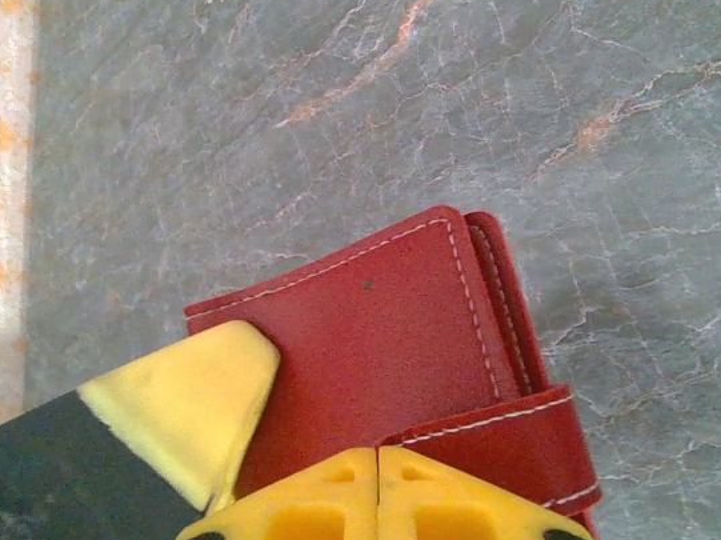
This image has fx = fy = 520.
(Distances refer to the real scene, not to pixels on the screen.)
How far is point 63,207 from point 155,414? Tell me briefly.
The distance is about 46.0cm.

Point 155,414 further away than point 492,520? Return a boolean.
True

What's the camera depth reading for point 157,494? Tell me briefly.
Approximately 10.5cm.

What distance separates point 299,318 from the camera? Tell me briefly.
It's about 12.6cm away.

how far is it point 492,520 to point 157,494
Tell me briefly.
About 7.0cm.

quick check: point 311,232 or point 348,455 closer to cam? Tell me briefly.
That would be point 348,455.

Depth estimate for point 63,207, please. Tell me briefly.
I'd estimate 49.4cm.

